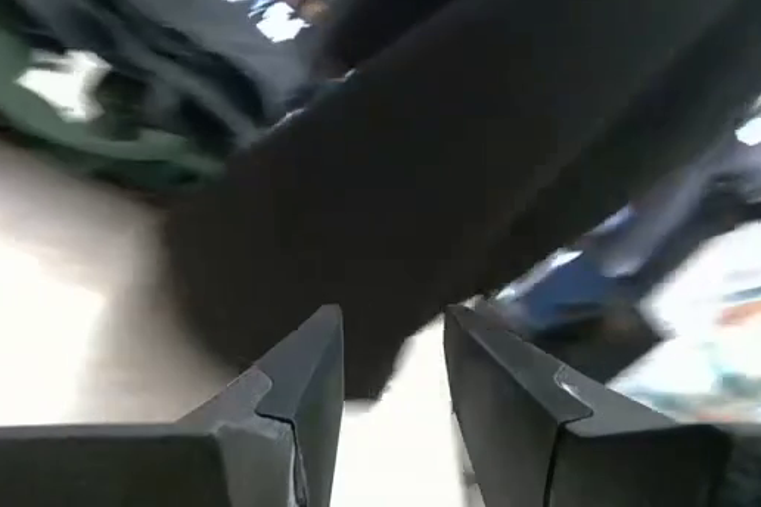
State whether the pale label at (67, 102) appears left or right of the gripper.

Easy: left.

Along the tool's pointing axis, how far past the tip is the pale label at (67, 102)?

Approximately 26.7 cm.

